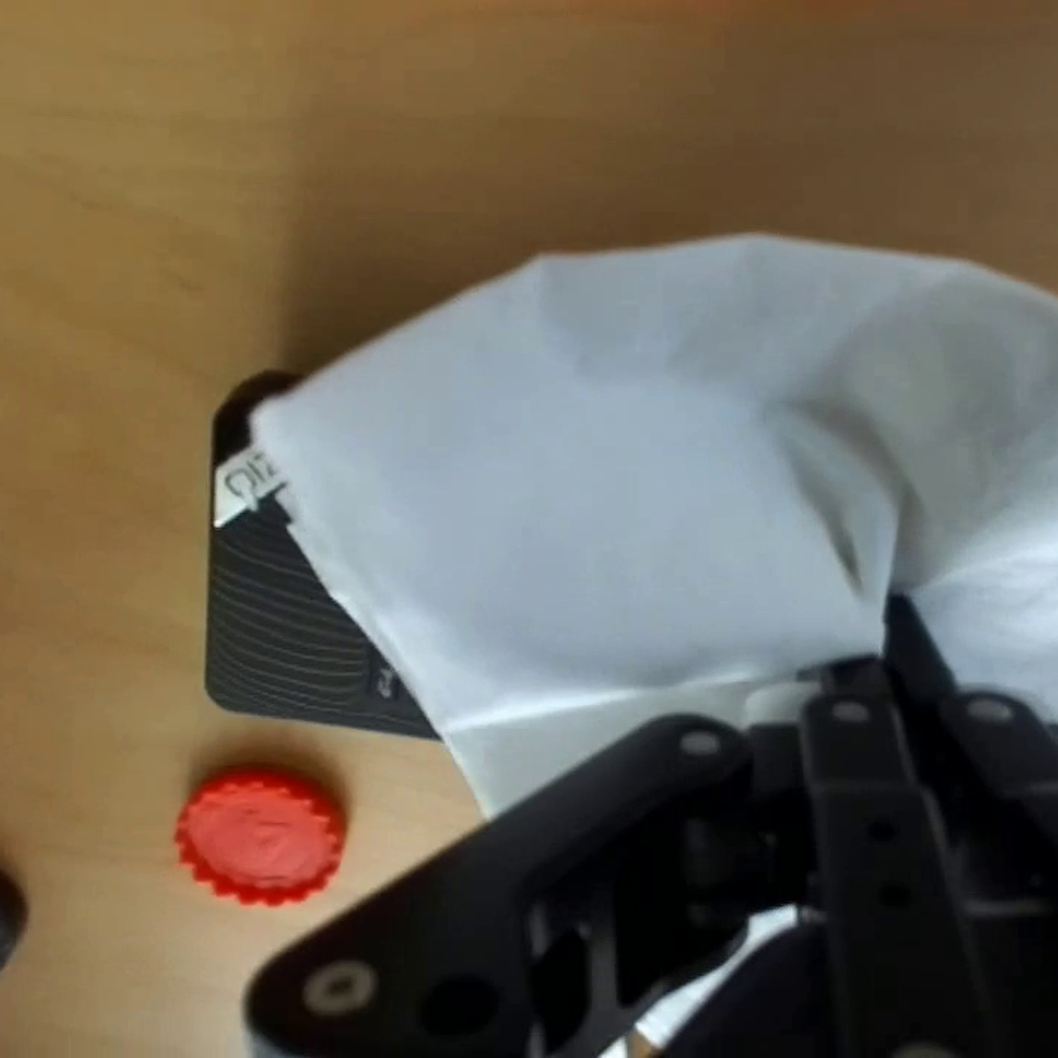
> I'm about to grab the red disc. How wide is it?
about 3.2 centimetres
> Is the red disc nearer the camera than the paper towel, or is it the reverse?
the paper towel
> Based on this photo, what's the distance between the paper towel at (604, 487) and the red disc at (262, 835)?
about 11.2 centimetres
